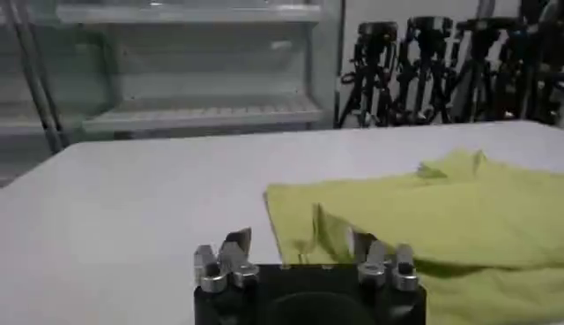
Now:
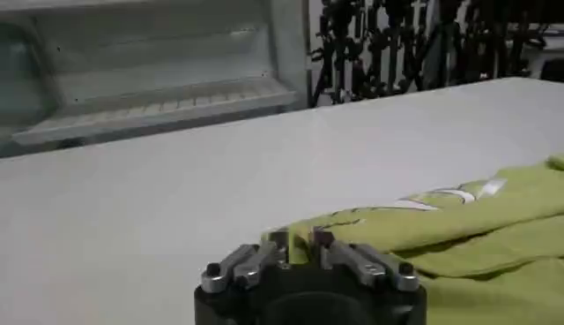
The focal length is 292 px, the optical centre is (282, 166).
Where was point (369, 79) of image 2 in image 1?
[397, 105]
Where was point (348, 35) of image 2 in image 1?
[379, 64]
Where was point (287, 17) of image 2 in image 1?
[324, 44]
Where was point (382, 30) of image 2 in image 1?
[412, 62]
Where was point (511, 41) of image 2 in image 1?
[543, 83]
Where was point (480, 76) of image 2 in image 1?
[505, 114]
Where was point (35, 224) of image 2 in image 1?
[115, 193]
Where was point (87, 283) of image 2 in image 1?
[155, 235]
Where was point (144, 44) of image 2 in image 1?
[195, 55]
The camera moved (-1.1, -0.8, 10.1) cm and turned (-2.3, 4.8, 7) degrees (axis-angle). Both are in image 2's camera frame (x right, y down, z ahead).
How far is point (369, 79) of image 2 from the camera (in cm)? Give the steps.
Same point in image 1: (397, 105)
Lens distortion: small
Without the rotation = (397, 105) rotated by (2.3, -4.8, -7) degrees = (362, 83)
Parallax in x = 362 - 369 = -7 px, too small to triangulate
Depth by eye ~ 129.9 cm
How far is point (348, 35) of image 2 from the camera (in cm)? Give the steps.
Same point in image 1: (379, 64)
Lens distortion: small
Without the rotation = (379, 64) rotated by (2.3, -4.8, -7) degrees = (340, 44)
Parallax in y = 44 - 35 = 9 px, too small to triangulate
Depth by eye ~ 112.8 cm
